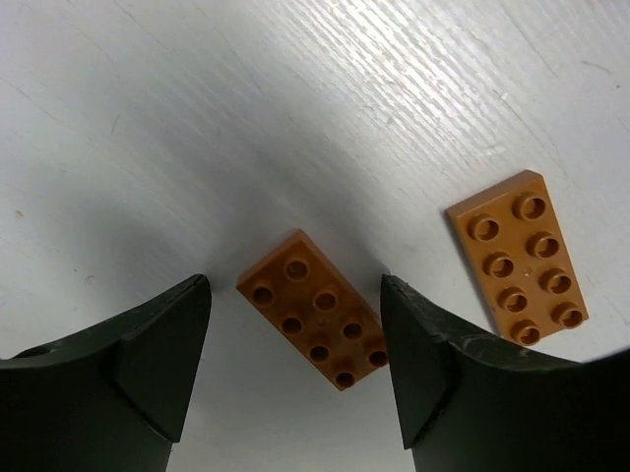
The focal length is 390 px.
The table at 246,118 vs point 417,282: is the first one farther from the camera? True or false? false
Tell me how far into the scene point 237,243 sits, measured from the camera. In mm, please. 145 mm
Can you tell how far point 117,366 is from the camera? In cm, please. 8 cm
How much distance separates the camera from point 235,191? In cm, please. 14 cm
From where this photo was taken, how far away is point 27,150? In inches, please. 5 in
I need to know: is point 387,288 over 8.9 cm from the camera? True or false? true
